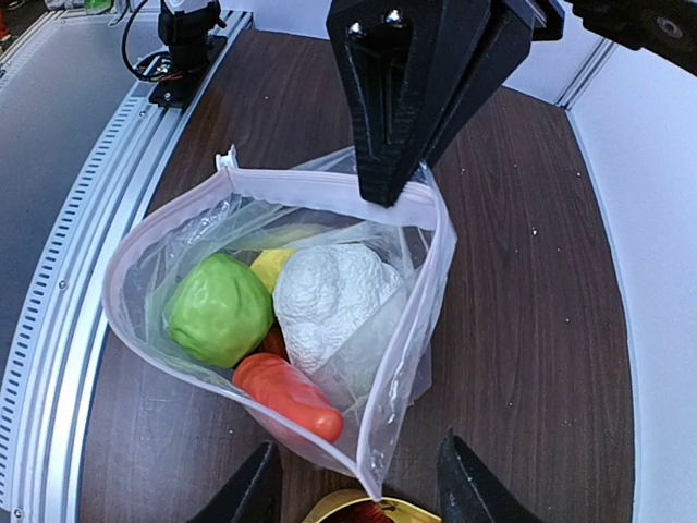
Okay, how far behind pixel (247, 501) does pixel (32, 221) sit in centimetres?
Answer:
29.7
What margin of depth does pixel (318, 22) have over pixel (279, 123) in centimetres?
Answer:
13.6
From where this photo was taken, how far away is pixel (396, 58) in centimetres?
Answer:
12.8
